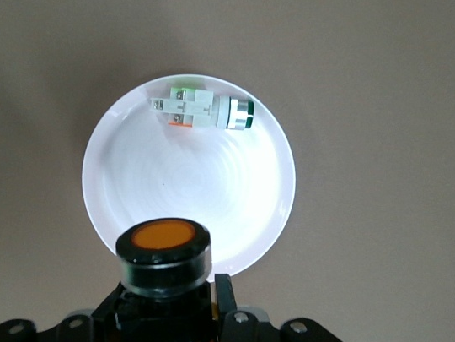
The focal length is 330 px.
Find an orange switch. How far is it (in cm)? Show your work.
Location: (163, 252)
Edge pixels: (122, 266), (211, 249)
Apparent size = sqrt((211 - 122)^2 + (266 - 249)^2) = 91 px
True size ≈ 3.2 cm
Distance from the camera = focal length * true size / apparent size = 330 * 3.2 / 91 = 11.6 cm
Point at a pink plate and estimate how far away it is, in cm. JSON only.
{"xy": [185, 197], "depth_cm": 30.0}
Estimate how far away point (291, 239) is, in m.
0.307
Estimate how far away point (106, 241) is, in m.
0.296
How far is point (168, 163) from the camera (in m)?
0.296
